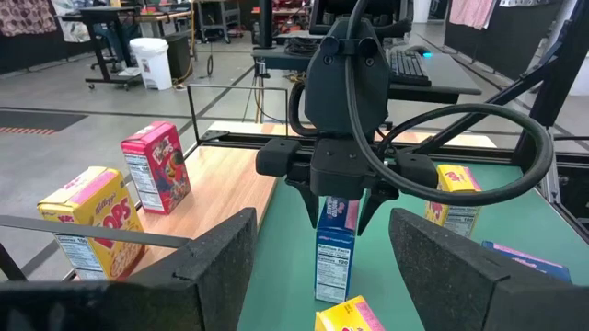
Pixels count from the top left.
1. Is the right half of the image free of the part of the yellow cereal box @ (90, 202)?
yes
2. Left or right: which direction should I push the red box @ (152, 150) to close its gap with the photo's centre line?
right
